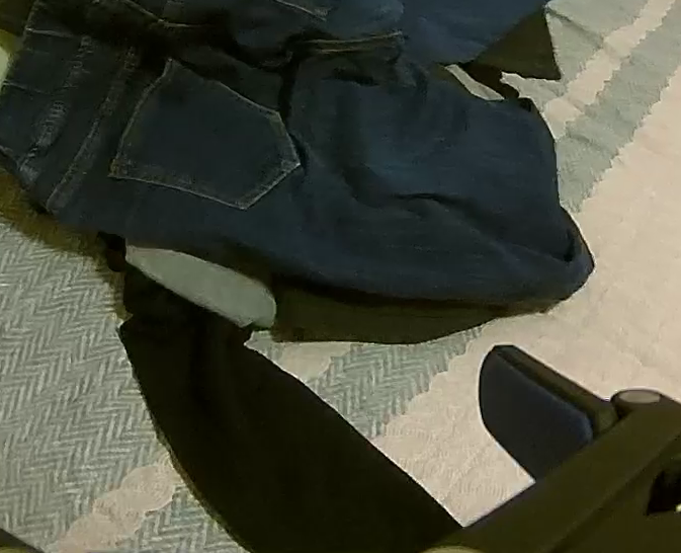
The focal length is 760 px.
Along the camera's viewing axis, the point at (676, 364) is 543 mm out.
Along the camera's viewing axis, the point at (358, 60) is 504 mm out.
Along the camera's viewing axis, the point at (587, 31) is 787 mm out.
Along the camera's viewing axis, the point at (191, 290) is 469 mm out.
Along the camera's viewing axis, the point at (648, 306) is 570 mm out.
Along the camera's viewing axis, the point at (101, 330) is 470 mm out.
